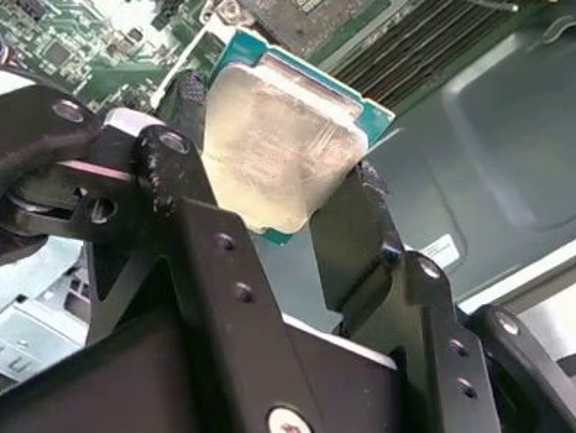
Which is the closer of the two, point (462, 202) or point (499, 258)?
point (499, 258)

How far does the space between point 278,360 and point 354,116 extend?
8.4 centimetres

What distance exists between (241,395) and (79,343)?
0.964ft

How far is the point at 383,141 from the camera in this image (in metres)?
0.343

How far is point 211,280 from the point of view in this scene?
0.078m

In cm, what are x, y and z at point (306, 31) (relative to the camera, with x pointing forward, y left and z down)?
(30.3, -1.0, -9.7)

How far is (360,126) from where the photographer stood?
0.472 feet

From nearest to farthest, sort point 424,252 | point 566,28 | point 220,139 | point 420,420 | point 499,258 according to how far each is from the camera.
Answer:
point 420,420
point 220,139
point 499,258
point 424,252
point 566,28

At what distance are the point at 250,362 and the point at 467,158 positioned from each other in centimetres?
24.0

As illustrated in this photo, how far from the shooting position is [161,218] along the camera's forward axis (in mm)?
91

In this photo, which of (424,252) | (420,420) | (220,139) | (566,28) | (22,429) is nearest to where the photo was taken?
(22,429)

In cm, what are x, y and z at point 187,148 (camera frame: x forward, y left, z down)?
(11.2, 2.0, -1.3)

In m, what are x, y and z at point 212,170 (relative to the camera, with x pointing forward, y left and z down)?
(0.149, 0.019, -0.012)

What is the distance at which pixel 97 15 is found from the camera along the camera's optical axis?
0.959 feet

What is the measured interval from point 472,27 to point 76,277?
0.265m

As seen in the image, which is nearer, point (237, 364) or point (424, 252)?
point (237, 364)

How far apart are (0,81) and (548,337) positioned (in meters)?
0.373

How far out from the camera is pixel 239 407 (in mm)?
63

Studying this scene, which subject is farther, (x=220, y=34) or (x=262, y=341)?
(x=220, y=34)

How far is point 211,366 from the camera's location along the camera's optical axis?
2.68 inches

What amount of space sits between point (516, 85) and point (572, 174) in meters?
0.075

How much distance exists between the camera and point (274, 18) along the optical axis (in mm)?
297

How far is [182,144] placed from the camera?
112 mm
